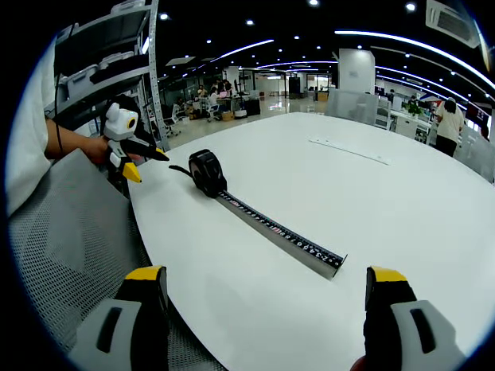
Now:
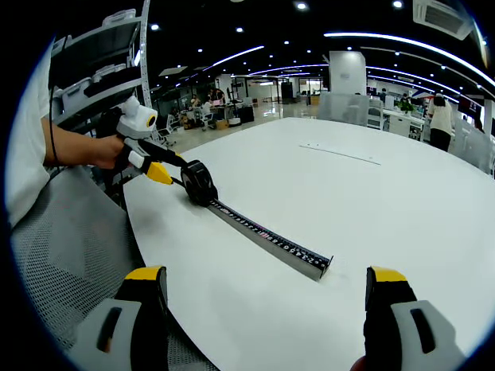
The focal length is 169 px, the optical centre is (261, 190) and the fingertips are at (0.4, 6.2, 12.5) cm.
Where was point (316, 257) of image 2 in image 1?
[330, 255]
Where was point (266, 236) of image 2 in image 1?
[278, 232]
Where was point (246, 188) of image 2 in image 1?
[255, 180]
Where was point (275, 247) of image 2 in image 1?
[288, 243]
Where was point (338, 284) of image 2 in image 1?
[345, 282]
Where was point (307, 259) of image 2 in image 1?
[321, 257]
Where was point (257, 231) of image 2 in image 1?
[269, 225]
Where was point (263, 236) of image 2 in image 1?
[275, 231]
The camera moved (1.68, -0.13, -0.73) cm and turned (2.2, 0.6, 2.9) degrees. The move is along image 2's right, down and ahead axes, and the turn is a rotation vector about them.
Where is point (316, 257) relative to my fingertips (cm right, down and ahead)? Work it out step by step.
In image 1: (330, 255)
Lens distortion: too large to triangulate
Depth by eye: about 18.8 cm
Right of the camera: about 6.8 cm
Down from the camera: about 8.2 cm
Offset = (right, down, depth) - fingertips = (6.8, 8.2, 18.8) - (0.4, 6.2, 12.5) = (6.4, 2.0, 6.3) cm
Between the fingers? no
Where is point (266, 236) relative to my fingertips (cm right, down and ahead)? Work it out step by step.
In image 1: (278, 232)
Lens distortion: small
Without the rotation = (278, 232) rotated by (-2.2, -0.6, -2.9) degrees = (279, 238)
Disparity in x = 279 - 266 = 13 px
Pixels from centre = 279 - 261 = 18 px
Depth = (focal length * move right - pixels from centre * move ahead) / disparity = (169 * 1.68 - 18 * (-0.73)) / 13 = (283.92 - (-13.14)) / 13 = 297.06 / 13 = 22.9 cm
Right of the camera: about 0.7 cm
Down from the camera: about 6.4 cm
Offset = (right, down, depth) - fingertips = (0.7, 6.4, 22.9) - (0.4, 6.2, 12.5) = (0.3, 0.2, 10.4) cm
Between the fingers? no
